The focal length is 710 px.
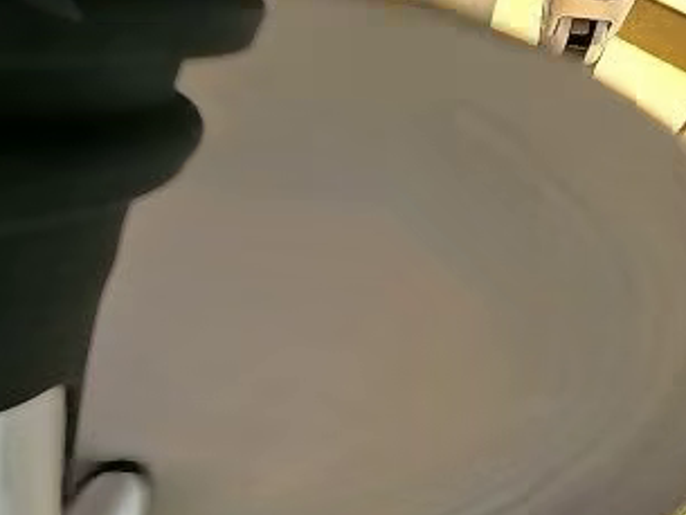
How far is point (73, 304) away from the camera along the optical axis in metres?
0.074

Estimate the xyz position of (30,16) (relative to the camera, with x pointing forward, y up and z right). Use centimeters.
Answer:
(5.6, 1.8, -2.4)

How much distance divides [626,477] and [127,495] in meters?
0.135

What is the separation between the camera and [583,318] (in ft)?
0.513

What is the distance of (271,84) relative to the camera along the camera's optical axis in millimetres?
98

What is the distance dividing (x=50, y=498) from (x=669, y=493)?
0.167 m

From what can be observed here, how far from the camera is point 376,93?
10.0 centimetres

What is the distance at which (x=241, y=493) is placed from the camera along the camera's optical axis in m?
0.199

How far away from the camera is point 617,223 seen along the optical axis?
116 millimetres

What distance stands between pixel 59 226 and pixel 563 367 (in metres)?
0.135

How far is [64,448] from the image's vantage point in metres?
0.094

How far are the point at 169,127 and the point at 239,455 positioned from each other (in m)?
0.135

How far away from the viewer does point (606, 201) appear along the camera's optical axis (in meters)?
0.110

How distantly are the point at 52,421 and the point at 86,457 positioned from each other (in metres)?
0.105

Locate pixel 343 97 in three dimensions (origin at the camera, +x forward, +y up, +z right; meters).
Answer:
(0.102, 0.022, 0.000)

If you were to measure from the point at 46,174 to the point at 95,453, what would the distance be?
5.20 inches

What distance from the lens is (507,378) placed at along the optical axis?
17.5 cm

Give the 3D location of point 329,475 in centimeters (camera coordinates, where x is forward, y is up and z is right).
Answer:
(19.9, -6.2, -0.4)
